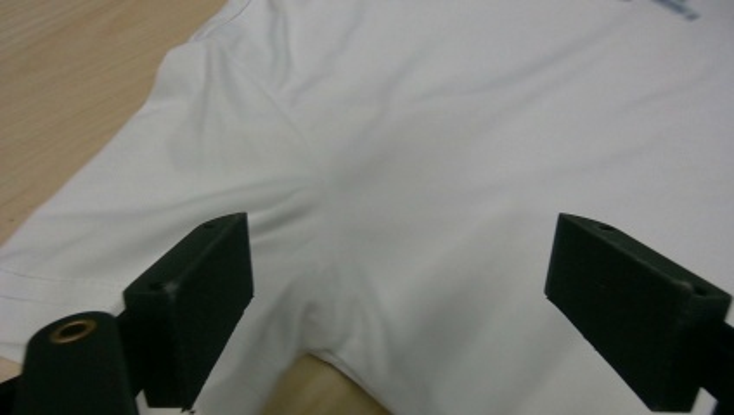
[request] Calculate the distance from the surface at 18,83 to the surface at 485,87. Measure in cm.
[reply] 19.8 centimetres
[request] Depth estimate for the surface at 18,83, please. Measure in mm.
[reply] 157 millimetres
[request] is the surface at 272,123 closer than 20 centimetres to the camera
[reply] Yes
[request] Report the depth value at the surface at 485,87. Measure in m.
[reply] 0.164 metres
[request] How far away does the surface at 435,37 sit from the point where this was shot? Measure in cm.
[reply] 17.5 centimetres
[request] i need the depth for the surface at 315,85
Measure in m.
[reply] 0.161 metres
